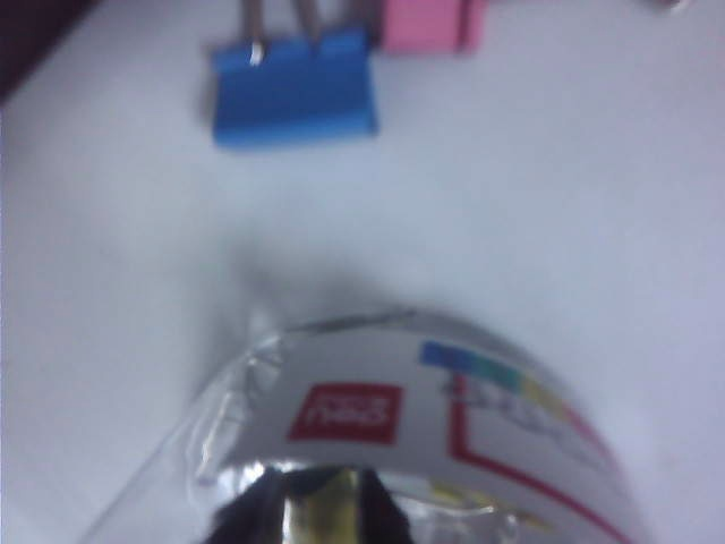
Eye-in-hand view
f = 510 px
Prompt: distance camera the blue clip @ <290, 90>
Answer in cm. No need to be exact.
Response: 8 cm

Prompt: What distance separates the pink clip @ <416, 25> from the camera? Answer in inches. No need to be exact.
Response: 3 in

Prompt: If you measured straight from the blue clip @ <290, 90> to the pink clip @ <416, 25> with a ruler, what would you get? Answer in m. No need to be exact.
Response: 0.02 m

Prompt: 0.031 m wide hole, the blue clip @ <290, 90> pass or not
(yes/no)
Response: Yes

